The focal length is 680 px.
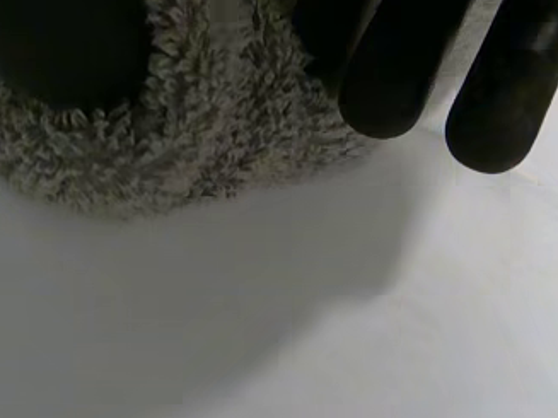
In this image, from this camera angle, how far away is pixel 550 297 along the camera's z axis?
172 mm

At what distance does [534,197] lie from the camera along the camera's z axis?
0.638 ft

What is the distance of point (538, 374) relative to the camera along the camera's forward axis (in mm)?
154

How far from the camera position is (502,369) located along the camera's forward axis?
5.85 inches
